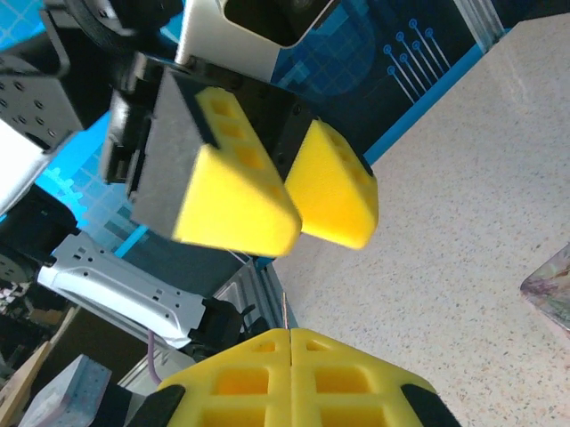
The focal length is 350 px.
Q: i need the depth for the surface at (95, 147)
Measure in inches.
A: 25.4in or so.
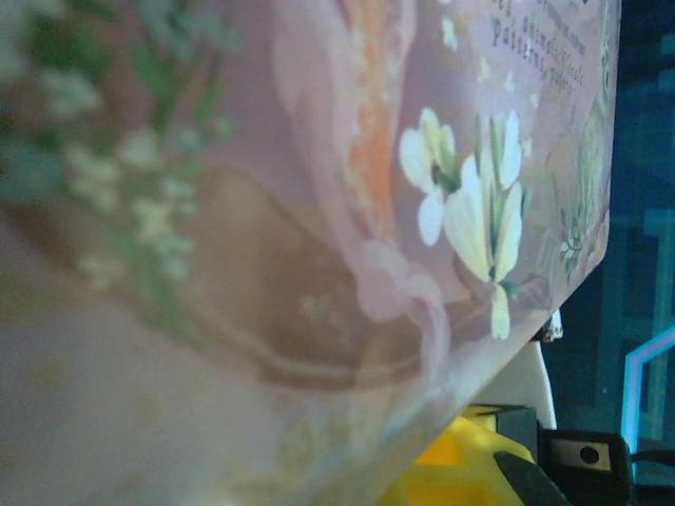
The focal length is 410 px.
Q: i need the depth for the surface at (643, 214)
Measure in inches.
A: 20.5in or so.
